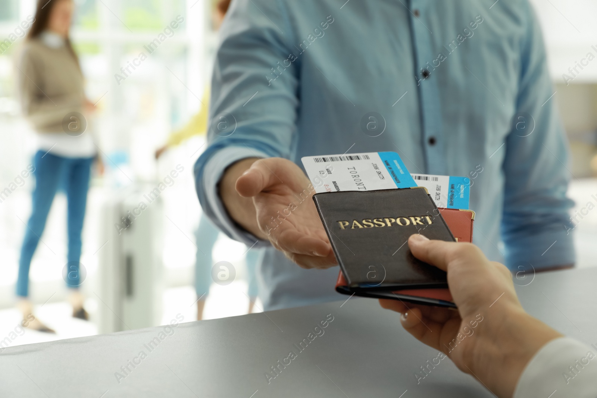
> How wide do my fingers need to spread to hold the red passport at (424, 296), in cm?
10.6 cm.
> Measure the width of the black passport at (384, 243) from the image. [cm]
11.3 cm.
